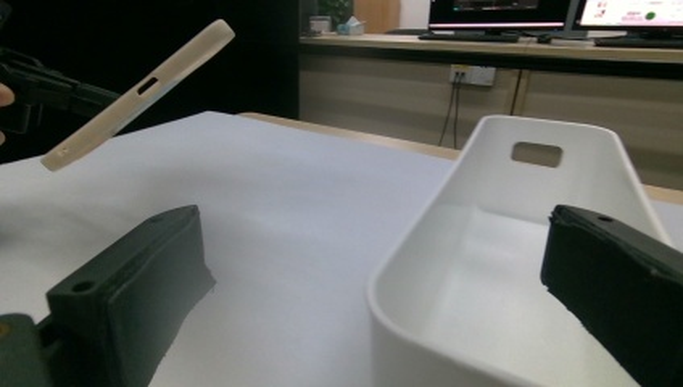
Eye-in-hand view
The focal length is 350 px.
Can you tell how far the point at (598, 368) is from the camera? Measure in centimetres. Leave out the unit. 18.7
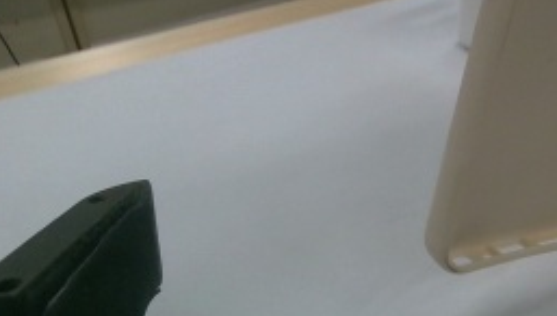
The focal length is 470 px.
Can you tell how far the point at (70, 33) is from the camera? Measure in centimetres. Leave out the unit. 141.7
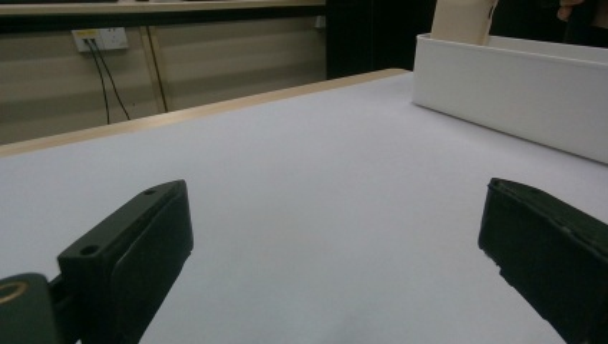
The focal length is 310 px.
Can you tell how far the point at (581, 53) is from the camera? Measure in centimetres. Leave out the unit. 36.3
